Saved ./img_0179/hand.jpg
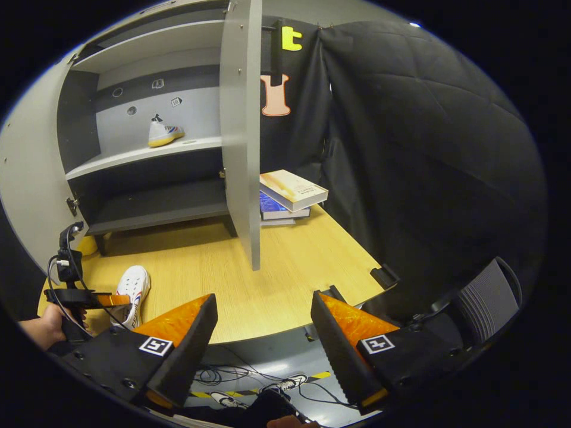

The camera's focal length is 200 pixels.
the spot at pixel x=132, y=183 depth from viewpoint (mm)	566
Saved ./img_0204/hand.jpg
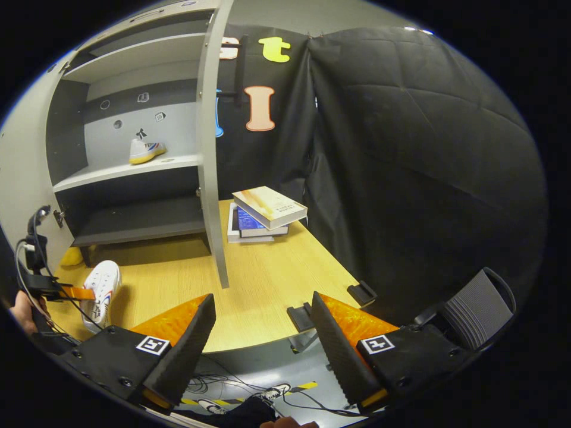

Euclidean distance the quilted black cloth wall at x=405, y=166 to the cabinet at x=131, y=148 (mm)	879
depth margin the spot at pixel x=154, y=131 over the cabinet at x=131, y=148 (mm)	169
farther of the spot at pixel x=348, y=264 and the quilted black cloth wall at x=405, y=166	spot at pixel x=348, y=264
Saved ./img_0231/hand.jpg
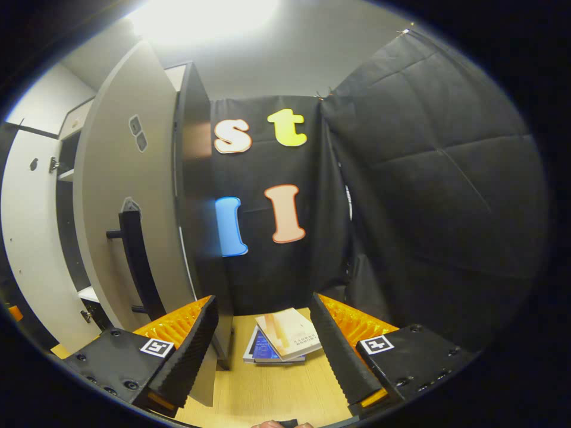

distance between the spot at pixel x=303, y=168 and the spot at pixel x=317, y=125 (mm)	333
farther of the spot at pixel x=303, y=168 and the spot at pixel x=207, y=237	spot at pixel x=303, y=168
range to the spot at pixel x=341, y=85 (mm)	732
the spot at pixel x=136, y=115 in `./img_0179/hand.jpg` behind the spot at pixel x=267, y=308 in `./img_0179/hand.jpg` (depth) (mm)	58
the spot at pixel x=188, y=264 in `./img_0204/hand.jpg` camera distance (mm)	499
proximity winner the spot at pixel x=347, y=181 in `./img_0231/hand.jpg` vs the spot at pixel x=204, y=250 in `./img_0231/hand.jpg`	spot at pixel x=204, y=250 in `./img_0231/hand.jpg`
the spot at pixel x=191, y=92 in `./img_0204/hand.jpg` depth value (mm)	484
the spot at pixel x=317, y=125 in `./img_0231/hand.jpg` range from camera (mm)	961
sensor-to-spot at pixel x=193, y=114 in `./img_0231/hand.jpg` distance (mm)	377
